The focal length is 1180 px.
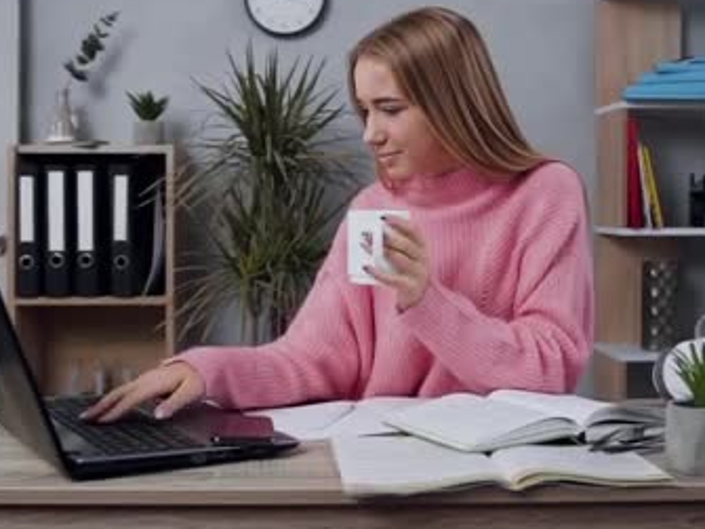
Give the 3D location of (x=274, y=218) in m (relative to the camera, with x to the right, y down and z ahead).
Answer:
(-0.21, -0.12, 3.16)

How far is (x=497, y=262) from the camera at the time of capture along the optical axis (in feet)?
5.73

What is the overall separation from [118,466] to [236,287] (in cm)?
202

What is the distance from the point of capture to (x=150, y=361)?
3.38 meters

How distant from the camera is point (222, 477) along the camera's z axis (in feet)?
3.80

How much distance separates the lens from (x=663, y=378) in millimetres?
1307

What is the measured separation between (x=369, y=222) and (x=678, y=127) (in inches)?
95.2

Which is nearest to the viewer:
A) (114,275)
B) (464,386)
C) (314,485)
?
(314,485)

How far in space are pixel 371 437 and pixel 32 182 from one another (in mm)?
1968

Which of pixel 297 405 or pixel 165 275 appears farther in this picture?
pixel 165 275

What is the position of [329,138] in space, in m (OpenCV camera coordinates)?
(-0.07, -0.38, 3.50)

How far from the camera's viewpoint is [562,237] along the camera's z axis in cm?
169

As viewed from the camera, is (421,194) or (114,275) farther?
(114,275)

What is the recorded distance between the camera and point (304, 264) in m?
3.16

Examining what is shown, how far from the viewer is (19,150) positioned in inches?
121

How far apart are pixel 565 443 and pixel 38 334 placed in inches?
92.2

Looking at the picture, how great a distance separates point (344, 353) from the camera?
5.78 ft

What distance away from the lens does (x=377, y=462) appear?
1.17 m

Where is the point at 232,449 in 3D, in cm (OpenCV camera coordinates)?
(-12, 19, 123)

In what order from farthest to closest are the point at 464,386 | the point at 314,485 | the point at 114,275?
the point at 114,275 → the point at 464,386 → the point at 314,485

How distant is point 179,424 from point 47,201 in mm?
1828

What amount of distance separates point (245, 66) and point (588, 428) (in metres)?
2.42

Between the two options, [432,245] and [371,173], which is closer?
[432,245]
